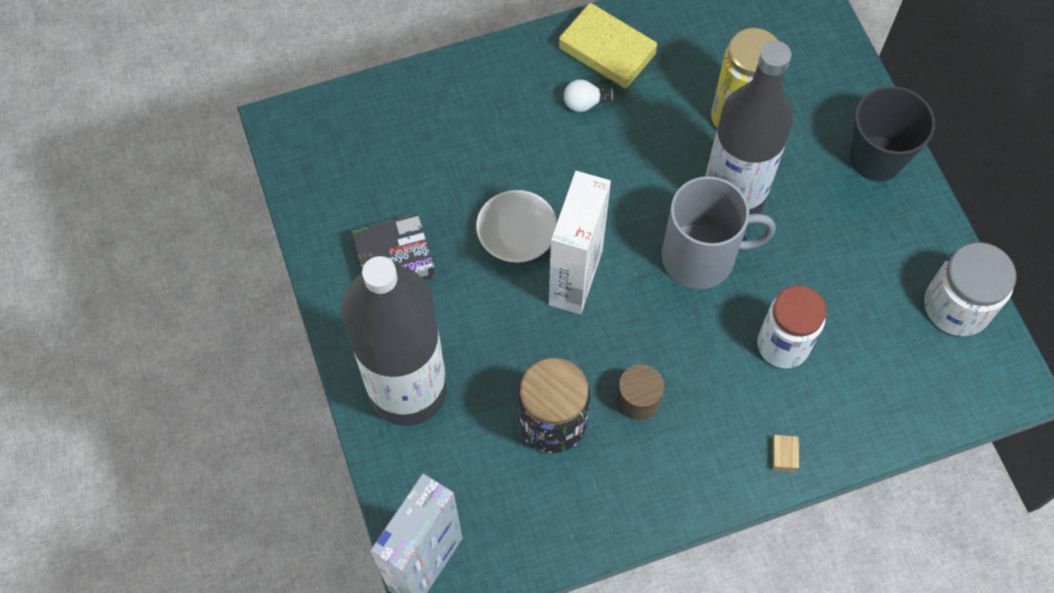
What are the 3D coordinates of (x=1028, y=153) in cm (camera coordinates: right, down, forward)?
(67.3, -19.2, 178.2)

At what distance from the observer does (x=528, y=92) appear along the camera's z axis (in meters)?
1.644

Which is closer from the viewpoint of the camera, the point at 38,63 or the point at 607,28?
the point at 607,28

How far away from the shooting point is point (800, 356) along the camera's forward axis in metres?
1.462

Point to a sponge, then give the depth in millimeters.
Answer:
(607, 47), 1637 millimeters

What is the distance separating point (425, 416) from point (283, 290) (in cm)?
88.5

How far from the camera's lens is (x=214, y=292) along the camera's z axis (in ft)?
7.465

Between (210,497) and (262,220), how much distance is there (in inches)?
19.68

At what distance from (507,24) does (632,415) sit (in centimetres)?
123.0

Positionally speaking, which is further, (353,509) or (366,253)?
(353,509)

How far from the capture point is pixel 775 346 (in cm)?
145.0

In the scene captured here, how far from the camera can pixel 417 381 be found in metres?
1.356

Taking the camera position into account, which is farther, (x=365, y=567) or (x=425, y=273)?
(x=365, y=567)

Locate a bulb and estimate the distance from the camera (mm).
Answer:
(585, 95), 1601 mm

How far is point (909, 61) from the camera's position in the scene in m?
2.028

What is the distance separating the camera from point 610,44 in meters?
1.638

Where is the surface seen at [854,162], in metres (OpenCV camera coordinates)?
(0.391, -0.161, 1.589)

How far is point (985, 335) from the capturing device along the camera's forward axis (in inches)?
59.55
